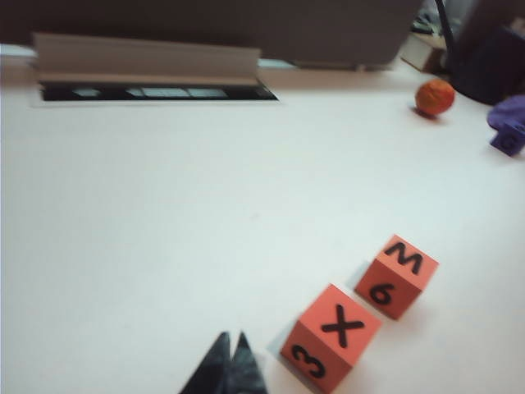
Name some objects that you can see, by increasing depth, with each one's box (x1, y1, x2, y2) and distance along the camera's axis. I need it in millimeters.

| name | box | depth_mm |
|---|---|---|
| red letter cube | [281, 285, 381, 393] | 272 |
| red letter cube | [355, 236, 439, 319] | 346 |
| orange ball | [415, 79, 455, 116] | 779 |
| computer monitor | [0, 0, 422, 65] | 826 |

